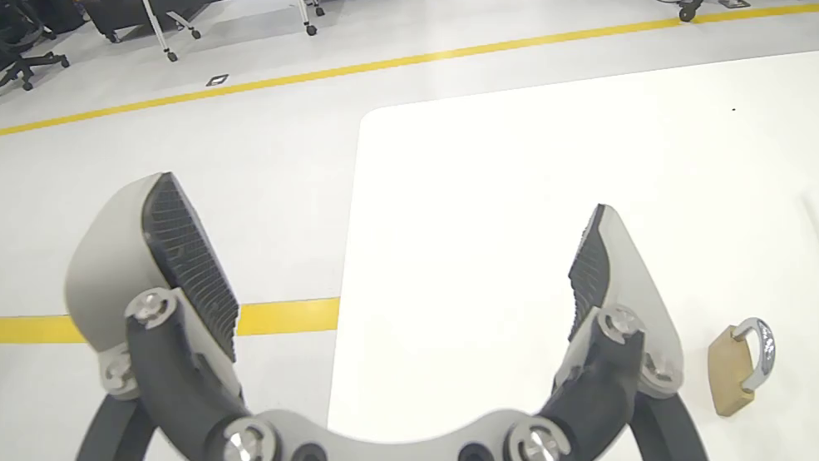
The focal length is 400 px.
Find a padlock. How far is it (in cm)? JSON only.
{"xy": [736, 370], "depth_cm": 21.8}
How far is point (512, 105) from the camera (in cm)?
48.1
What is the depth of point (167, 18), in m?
3.34
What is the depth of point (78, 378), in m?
1.15
